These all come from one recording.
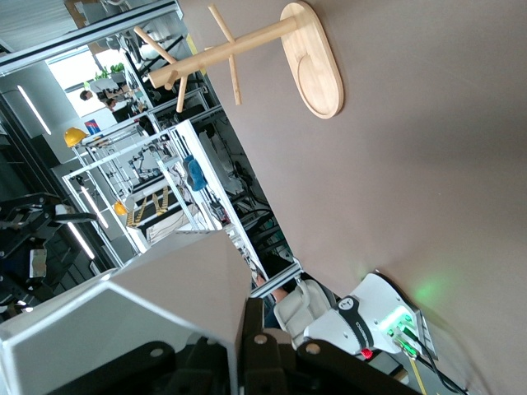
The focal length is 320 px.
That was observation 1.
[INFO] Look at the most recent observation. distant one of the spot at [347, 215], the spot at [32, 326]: spot at [347, 215]
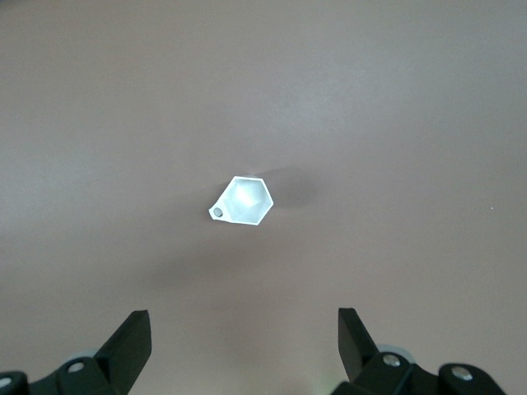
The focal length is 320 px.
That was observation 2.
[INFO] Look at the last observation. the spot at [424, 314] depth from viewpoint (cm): 64
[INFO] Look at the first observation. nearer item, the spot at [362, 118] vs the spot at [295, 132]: spot at [362, 118]
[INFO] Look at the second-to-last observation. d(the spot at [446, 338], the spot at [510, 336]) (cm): 18
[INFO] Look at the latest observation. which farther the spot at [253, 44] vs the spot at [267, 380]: spot at [267, 380]
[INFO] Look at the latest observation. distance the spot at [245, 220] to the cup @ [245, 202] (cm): 4
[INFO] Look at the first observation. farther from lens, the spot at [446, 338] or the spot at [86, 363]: spot at [446, 338]
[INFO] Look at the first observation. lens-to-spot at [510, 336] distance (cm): 51
